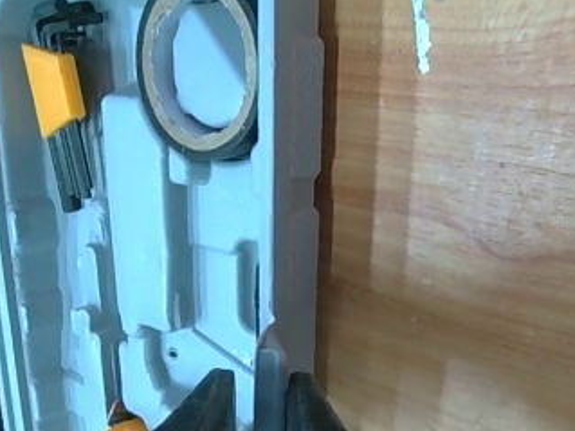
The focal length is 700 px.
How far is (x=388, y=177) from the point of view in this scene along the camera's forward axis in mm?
156

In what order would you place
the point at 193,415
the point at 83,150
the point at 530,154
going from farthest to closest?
the point at 83,150, the point at 530,154, the point at 193,415

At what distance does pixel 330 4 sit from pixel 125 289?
0.308 feet

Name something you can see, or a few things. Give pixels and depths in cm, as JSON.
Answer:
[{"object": "thin grey latch", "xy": [267, 428], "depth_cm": 14.1}]

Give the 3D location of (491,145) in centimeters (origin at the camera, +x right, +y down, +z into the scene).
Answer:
(4.0, -1.3, 13.9)

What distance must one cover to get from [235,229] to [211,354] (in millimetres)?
37

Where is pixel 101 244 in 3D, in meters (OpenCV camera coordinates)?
(-0.056, 0.009, 0.211)

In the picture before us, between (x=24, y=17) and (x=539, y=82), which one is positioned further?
(x=24, y=17)

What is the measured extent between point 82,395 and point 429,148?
15.6 cm

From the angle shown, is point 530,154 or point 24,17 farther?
point 24,17

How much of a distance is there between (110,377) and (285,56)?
0.121m

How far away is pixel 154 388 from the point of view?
0.198m

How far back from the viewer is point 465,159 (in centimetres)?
14.3

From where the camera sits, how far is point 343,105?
16.0 centimetres

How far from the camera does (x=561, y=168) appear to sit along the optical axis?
131mm

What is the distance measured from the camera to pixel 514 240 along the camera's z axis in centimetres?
13.9

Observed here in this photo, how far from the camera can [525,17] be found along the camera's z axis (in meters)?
0.131

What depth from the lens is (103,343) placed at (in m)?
0.208
